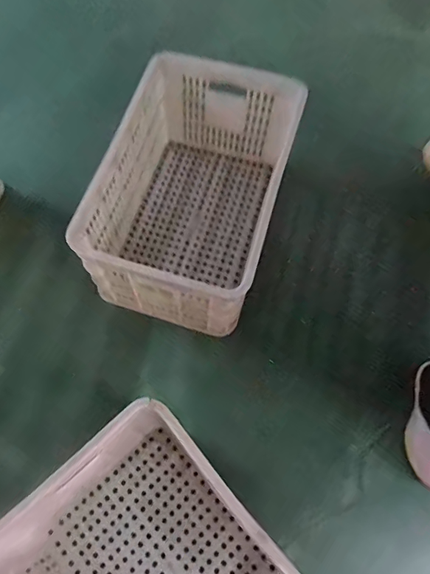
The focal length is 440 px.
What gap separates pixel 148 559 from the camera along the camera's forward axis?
2.902 ft

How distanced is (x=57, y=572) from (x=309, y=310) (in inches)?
31.50

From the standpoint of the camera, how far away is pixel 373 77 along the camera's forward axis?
4.974 feet

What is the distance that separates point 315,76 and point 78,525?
1.642m

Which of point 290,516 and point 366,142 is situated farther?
point 366,142

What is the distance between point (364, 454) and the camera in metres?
1.010

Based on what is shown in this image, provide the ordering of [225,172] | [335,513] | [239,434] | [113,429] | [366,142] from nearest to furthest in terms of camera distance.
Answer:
[113,429] → [335,513] → [239,434] → [225,172] → [366,142]

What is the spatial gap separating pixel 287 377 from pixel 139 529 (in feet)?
1.577

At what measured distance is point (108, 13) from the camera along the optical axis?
78.17 inches

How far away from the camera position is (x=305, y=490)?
1013 mm

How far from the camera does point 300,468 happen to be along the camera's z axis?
3.406 feet

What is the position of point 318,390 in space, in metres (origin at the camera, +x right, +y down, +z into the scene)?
(0.241, 0.246, 1.088)

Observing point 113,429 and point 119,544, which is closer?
point 113,429

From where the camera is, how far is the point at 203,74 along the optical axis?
1030 millimetres

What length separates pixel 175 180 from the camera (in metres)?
1.213

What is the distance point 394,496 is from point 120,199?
874 millimetres

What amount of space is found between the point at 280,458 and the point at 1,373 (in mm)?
719

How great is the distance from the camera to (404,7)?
5.844 ft

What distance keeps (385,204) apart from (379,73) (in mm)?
568

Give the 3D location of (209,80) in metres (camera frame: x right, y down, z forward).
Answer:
(-0.016, -0.503, 1.047)

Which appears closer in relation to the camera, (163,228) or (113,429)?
(113,429)

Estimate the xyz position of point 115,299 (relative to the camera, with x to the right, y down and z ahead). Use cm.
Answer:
(-24.7, 3.1, 105.2)

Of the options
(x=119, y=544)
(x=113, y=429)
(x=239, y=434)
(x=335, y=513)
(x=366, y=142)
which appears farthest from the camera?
(x=366, y=142)
